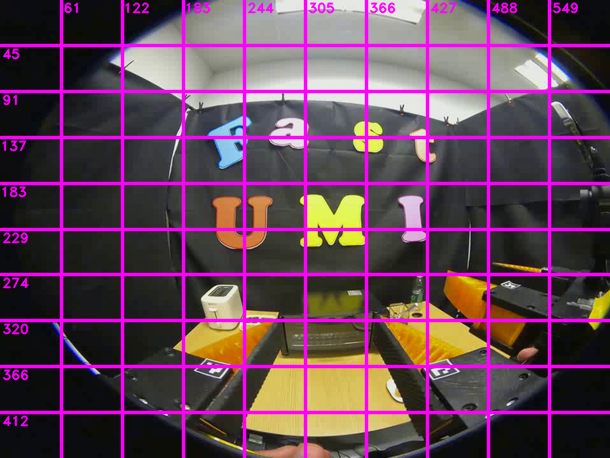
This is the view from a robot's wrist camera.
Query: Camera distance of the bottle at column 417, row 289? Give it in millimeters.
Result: 709 mm
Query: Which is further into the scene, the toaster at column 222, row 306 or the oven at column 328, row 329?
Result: The toaster
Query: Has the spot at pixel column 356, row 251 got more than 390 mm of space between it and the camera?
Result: Yep
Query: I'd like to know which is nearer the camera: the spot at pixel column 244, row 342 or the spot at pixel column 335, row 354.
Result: The spot at pixel column 244, row 342
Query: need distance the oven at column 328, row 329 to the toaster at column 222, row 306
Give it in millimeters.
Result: 394 mm
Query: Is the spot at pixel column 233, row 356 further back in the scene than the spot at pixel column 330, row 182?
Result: Nope
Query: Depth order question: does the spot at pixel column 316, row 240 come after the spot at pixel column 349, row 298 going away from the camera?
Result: Yep
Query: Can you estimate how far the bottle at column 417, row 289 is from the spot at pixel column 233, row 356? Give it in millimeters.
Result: 826 mm
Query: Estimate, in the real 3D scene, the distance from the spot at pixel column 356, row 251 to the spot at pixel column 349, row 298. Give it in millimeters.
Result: 406 mm
